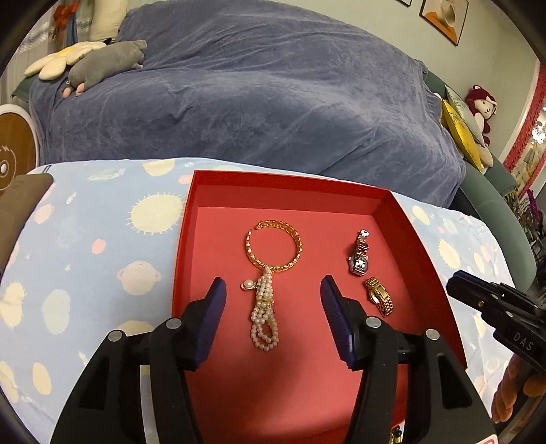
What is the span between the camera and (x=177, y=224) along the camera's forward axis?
0.20 metres

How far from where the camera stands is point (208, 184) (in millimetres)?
203

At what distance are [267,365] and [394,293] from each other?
0.16m

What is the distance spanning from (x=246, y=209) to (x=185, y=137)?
0.54 metres

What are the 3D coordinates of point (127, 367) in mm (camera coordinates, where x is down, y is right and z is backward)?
(50, -54, -51)

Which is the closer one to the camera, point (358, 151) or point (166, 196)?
point (166, 196)

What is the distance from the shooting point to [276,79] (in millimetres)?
692

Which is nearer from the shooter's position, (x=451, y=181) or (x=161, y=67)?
(x=161, y=67)

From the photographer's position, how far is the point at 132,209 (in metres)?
0.20

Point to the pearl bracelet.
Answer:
(263, 313)

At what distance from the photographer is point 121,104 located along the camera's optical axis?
48.9 centimetres

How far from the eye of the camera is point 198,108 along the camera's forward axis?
0.56 meters

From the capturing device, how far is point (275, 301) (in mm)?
177

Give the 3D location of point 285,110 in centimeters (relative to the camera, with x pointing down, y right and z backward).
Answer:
(-38.5, 3.5, -60.4)

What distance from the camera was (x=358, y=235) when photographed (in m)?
0.24

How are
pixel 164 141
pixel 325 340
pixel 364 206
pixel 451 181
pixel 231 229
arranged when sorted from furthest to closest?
pixel 451 181, pixel 164 141, pixel 364 206, pixel 231 229, pixel 325 340

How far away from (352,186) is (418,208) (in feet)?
0.70

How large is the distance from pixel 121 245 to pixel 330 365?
8.81 inches
